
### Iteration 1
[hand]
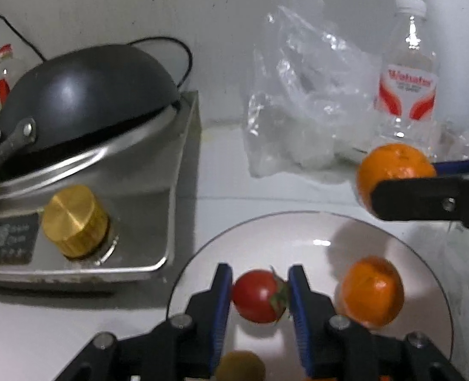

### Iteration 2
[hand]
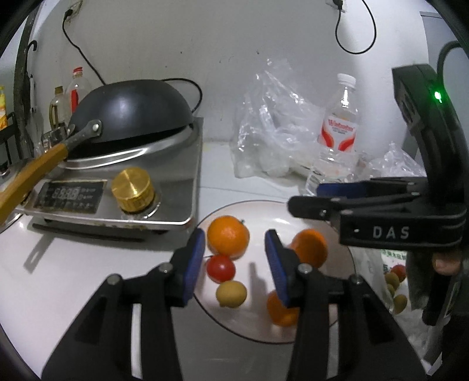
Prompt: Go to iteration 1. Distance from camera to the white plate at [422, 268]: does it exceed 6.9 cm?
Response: yes

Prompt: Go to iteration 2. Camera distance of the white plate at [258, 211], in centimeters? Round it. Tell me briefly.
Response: Roughly 23 cm from the viewpoint.

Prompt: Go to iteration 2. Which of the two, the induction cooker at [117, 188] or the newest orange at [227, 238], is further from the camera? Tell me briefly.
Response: Farther: the newest orange

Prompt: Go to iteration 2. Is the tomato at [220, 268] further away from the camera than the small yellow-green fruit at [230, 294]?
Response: yes

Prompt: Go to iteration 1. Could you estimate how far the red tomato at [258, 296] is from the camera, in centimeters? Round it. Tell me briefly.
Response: Maybe 10 cm.

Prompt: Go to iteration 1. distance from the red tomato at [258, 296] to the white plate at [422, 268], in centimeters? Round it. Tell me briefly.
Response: ~13 cm

